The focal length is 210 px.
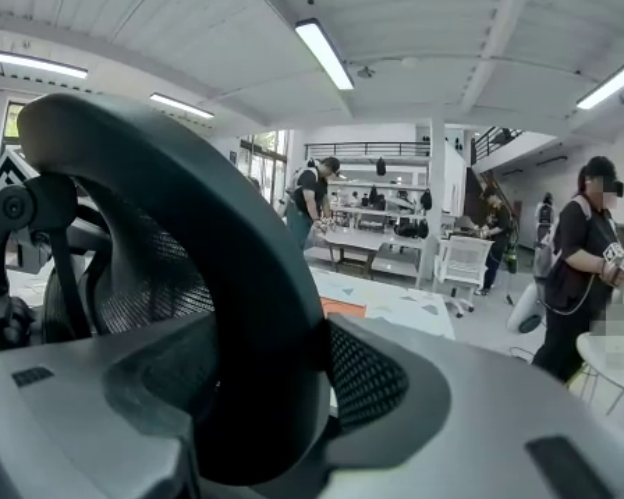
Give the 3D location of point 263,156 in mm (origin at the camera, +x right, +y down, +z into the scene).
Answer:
(-1233, -2434, 5059)

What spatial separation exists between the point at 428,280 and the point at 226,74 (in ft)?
14.51

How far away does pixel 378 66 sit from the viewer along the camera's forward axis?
2.03 meters

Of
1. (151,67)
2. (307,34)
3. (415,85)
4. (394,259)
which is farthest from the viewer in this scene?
(394,259)

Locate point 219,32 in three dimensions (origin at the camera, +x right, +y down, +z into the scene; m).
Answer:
(-0.904, -2.269, 1.360)

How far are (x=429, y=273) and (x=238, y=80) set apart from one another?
4.26m

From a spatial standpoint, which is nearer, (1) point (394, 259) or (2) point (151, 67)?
(2) point (151, 67)

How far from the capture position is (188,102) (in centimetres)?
295.3

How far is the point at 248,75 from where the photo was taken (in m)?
2.31

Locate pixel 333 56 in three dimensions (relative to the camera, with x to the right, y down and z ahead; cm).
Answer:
(27.1, -175.7, 147.1)

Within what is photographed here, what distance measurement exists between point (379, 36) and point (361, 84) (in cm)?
105.7

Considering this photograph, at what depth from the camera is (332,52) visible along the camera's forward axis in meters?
1.41

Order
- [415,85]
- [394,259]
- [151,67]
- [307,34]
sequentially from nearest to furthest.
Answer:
1. [307,34]
2. [151,67]
3. [415,85]
4. [394,259]

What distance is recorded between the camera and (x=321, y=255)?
12.700ft

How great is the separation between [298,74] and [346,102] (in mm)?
1036

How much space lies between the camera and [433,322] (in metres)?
0.65

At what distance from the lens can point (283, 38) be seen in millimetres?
1567

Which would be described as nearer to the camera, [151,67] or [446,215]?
[151,67]

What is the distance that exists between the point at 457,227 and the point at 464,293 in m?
2.61

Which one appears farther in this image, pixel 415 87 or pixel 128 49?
pixel 415 87

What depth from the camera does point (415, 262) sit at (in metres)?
3.69

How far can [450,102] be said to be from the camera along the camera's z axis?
2662 millimetres

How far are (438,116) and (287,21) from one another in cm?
281.2
